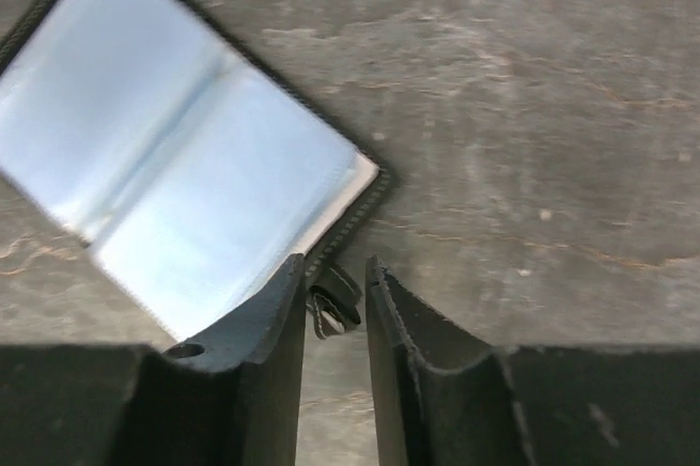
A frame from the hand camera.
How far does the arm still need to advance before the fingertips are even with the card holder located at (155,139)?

5.4 cm

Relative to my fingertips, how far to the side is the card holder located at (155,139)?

7.1 cm to the left

